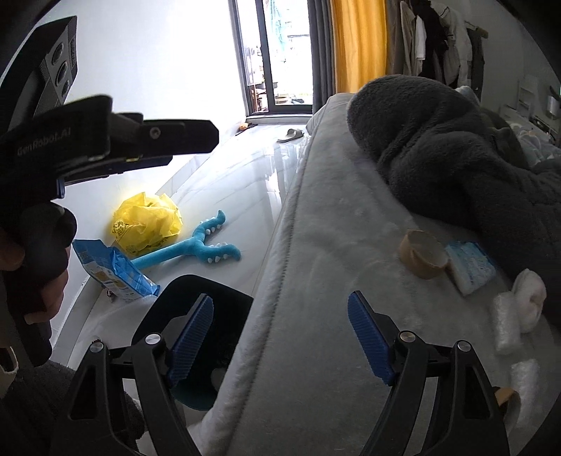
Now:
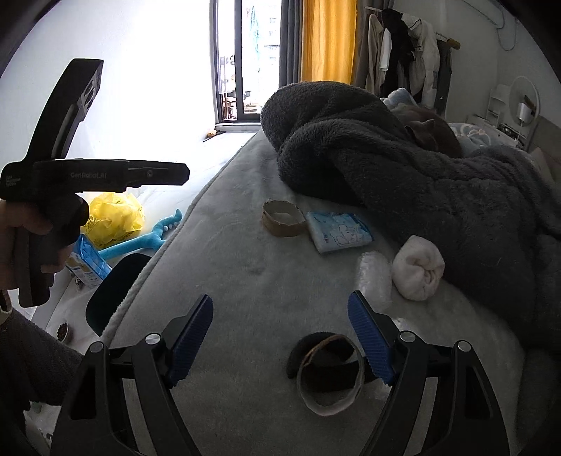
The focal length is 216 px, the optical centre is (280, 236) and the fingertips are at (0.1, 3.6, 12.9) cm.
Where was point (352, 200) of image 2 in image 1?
[468, 223]
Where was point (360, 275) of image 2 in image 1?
[501, 319]
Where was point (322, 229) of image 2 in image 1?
[465, 268]
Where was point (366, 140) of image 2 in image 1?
[499, 165]
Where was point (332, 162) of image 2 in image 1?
[461, 183]
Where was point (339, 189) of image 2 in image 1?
[454, 210]
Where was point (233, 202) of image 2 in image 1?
[351, 227]
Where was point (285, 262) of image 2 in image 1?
[439, 313]
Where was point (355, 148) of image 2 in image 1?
[488, 172]
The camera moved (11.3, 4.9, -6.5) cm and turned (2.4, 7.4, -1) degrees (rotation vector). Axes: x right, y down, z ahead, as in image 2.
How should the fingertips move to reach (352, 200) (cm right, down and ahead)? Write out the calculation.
Match in image 1: (468, 223)
Lens distortion: too large to triangulate
Depth by eye ≈ 30.3 cm
Right of the camera ≈ 10.7 cm
Down from the camera ≈ -5.4 cm
From the fingertips = (right, down, depth) - fingertips = (10.7, -5.4, 30.3) - (0.1, 3.6, 12.9) = (10.6, -9.0, 17.4) cm
Between the fingers? no
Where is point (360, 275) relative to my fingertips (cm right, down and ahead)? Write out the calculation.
Match in image 1: (501, 319)
Lens distortion: too large to triangulate
Depth by eye ≈ 19.2 cm
Right of the camera ≈ 7.7 cm
Down from the camera ≈ 3.7 cm
From the fingertips = (right, down, depth) - fingertips = (7.7, 3.7, 19.2) - (0.1, 3.6, 12.9) = (7.6, 0.1, 6.3) cm
Between the fingers? no
